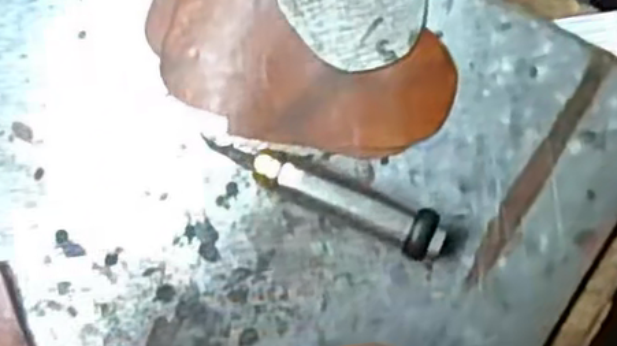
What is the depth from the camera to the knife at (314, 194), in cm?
47.4
